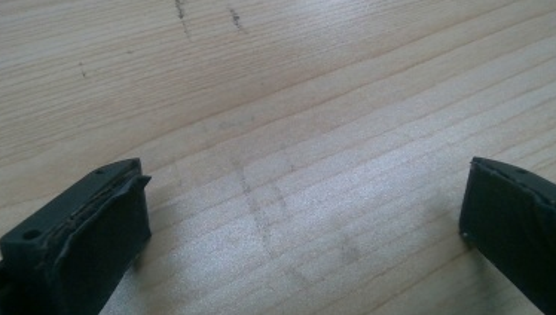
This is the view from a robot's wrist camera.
> What's the front-to-back distance from point [495, 179] to point [232, 190], relative to the camera?
A. 3.3 centimetres B. 6.6 centimetres
A.
> What's the front-to-back distance from point [379, 290] to point [198, 72], relative to the camera?
A. 5.0 centimetres B. 8.0 centimetres C. 3.1 centimetres
C.
> What's the depth of point [66, 5] in this frame?
A. 61.6 centimetres B. 13.7 centimetres C. 29.0 centimetres D. 130.6 centimetres
B.
